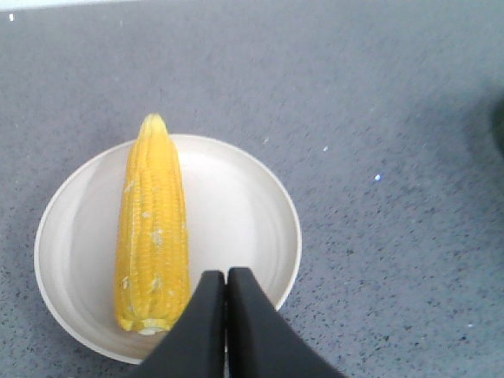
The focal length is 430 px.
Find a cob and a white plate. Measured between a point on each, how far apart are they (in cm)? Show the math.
Cob: at (152, 279), depth ≈ 27.6 cm
White plate: at (240, 211), depth ≈ 35.6 cm
Difference in the image plane ≈ 7.2 cm
Depth difference = 35.6 - 27.6 = 8.0 cm
Straight-line distance = sqrt(difference in the image plane^2 + depth difference^2) = sqrt(7.2^2 + 8.0^2) = 10.8 cm
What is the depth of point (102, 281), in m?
0.315
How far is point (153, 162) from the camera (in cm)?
32.8
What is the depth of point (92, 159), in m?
0.360
